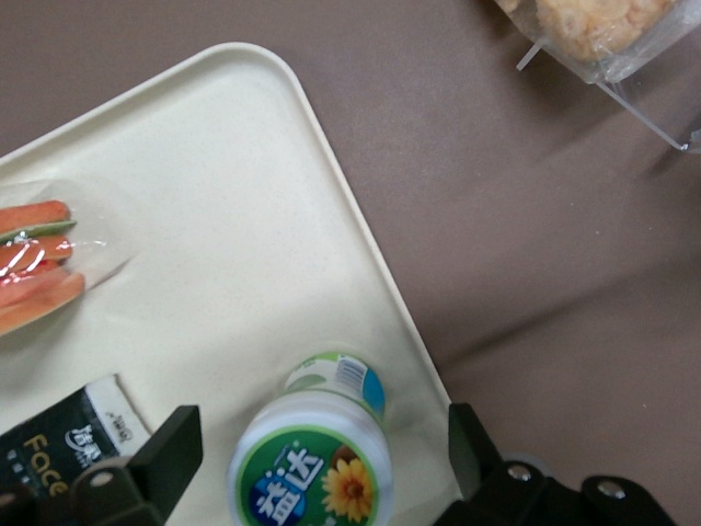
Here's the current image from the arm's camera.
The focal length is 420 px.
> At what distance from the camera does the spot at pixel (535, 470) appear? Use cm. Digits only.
9.5
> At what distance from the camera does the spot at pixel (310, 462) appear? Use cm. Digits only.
13.3
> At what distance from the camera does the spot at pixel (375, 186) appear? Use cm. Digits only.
21.1
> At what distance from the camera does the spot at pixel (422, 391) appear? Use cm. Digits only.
21.2
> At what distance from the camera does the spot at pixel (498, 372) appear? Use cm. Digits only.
21.1
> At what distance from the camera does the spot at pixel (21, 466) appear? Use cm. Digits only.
19.5
